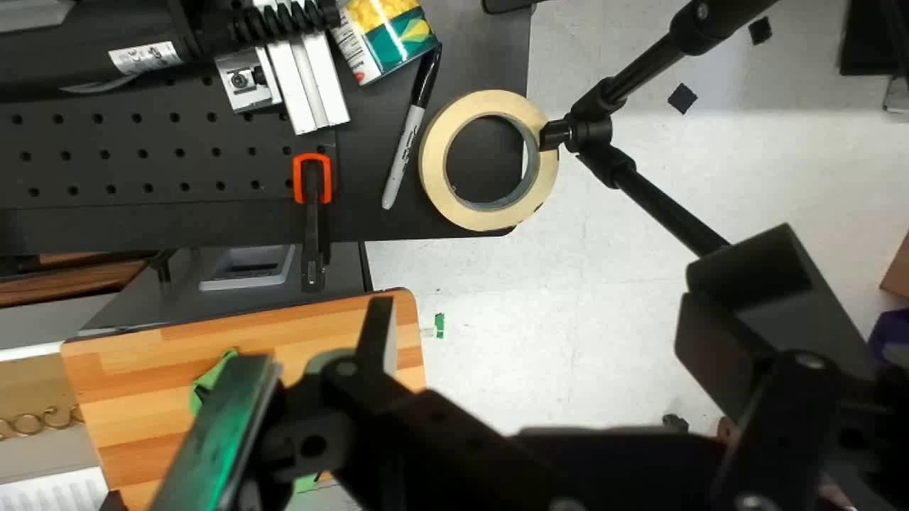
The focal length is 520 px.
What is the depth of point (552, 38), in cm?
102.1
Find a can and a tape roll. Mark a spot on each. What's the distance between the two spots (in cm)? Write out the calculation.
Can: at (390, 36), depth: about 34.5 cm
Tape roll: at (434, 160), depth: about 39.4 cm
Offset in the image plane: about 7.8 cm
Depth offset = 39.4 - 34.5 = 4.9 cm
Total distance = sqrt(offset in the image plane^2 + depth offset^2) = sqrt(7.8^2 + 4.9^2) = 9.2 cm
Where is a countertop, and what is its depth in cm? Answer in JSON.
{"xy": [305, 334], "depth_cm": 61.9}
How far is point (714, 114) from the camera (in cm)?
118.6
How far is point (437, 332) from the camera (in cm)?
120.9
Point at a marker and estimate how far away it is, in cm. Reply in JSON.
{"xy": [405, 152], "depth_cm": 39.4}
